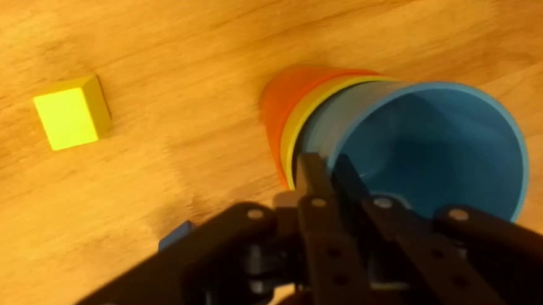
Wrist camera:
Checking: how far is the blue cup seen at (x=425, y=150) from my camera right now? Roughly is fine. Around 0.22 m.
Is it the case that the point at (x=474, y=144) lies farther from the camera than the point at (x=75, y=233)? Nope.
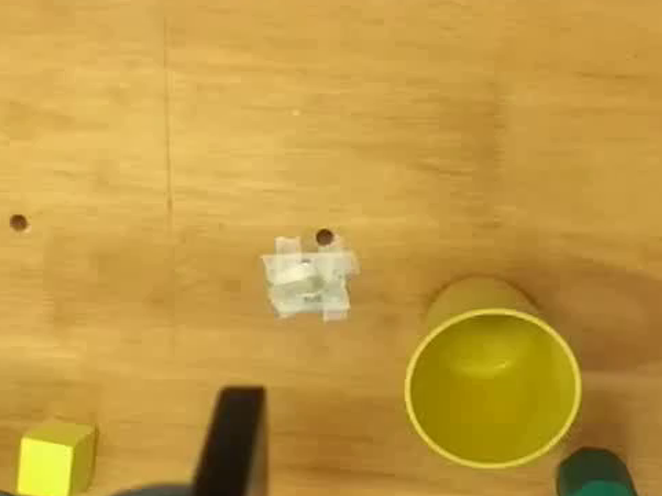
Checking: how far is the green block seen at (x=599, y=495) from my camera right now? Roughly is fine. Around 0.50 m.
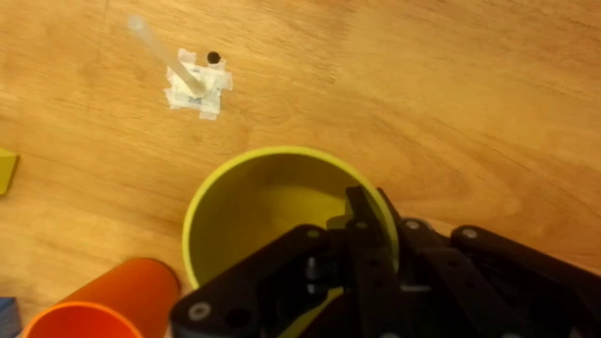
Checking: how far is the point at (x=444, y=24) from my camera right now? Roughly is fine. Around 0.25 m.
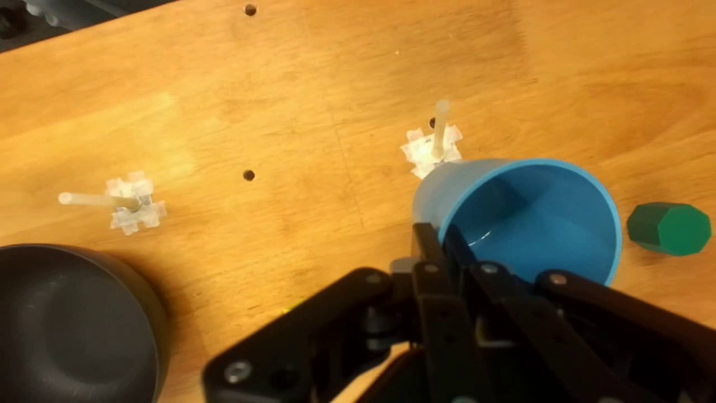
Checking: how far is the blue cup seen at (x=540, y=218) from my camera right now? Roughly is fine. Around 0.20 m.
